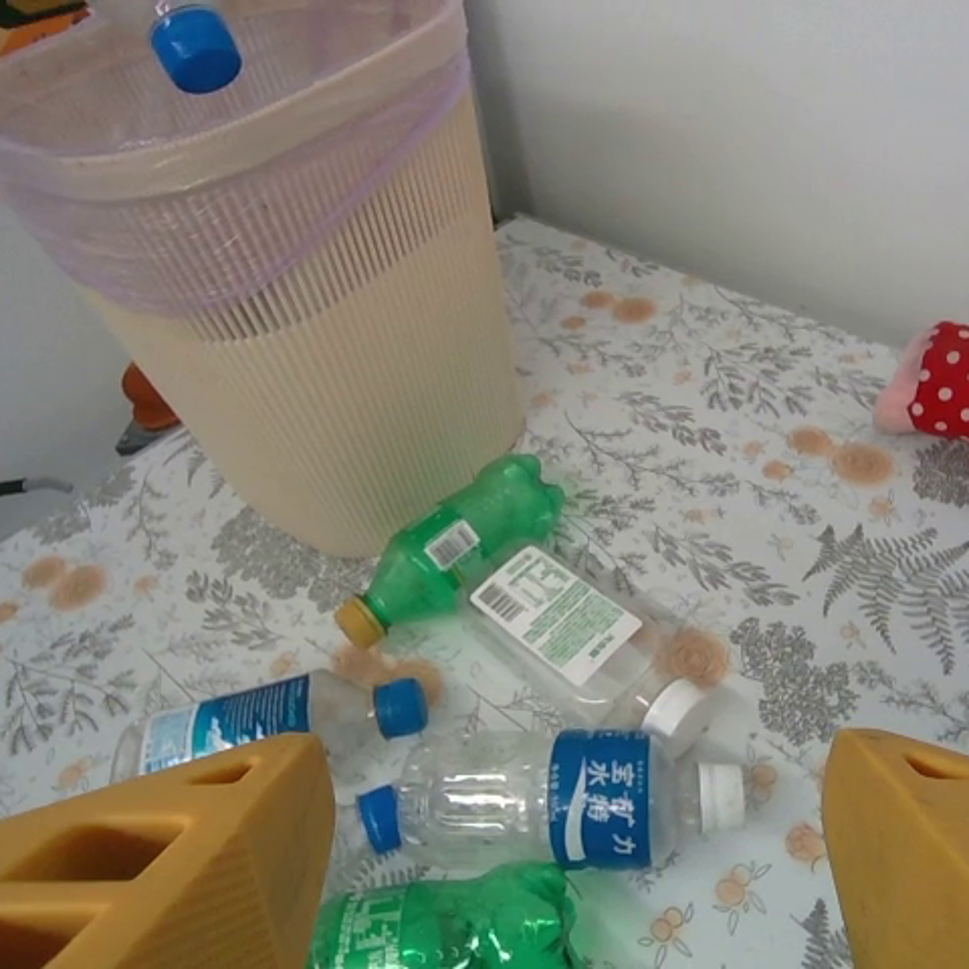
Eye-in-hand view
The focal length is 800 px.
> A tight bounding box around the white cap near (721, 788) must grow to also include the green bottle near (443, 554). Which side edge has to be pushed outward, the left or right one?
left
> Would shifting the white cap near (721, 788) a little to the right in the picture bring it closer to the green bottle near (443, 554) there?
no
